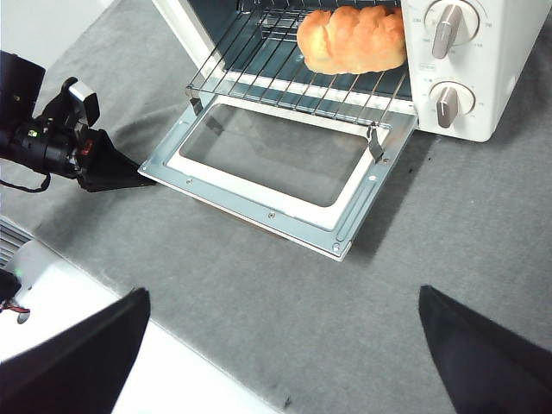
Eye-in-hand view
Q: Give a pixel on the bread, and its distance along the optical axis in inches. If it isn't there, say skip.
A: [352, 39], 13.5 in
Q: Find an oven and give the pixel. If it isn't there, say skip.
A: [448, 59]
